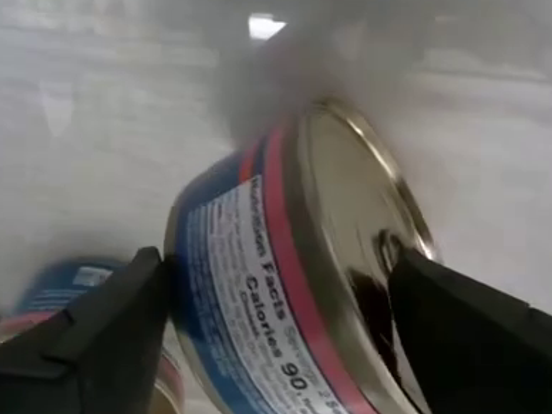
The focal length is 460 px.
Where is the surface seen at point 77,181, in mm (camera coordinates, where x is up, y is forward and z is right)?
(10, 168, -75)

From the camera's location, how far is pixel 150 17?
0.13m

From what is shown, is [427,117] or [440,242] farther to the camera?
[440,242]

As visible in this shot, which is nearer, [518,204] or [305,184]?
[305,184]

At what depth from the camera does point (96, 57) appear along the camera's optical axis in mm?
139

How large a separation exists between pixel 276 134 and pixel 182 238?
3.2 centimetres

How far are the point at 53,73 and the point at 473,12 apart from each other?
12.7 cm

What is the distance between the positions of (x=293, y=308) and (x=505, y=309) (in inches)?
1.38

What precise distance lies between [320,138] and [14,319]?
13.8cm

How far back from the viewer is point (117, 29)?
13.4cm

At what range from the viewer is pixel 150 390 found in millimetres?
90

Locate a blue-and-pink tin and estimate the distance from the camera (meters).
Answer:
(272, 317), 0.089 meters

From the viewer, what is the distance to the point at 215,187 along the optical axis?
0.345ft

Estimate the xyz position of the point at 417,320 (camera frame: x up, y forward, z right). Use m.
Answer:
(-0.022, 0.094, 0.028)

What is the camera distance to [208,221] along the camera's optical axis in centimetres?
10.1

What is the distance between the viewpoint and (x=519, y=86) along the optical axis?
0.14 meters

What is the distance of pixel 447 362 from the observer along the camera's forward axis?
8.4cm

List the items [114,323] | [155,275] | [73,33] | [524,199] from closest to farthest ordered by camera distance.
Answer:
[114,323]
[155,275]
[73,33]
[524,199]

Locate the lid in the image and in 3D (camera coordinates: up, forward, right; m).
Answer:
(346, 218), at (-0.002, 0.102, 0.015)
